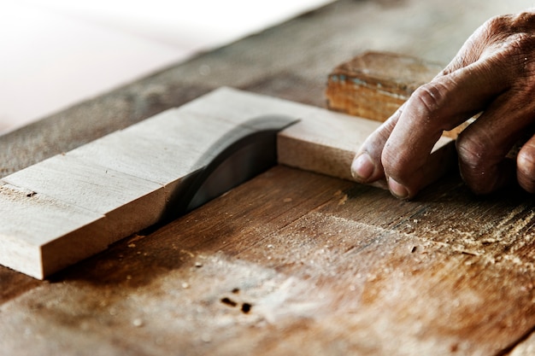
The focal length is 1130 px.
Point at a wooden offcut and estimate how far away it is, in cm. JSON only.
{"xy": [379, 85], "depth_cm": 67.9}
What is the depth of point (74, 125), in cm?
72.7
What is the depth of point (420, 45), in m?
0.855
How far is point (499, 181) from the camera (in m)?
0.612
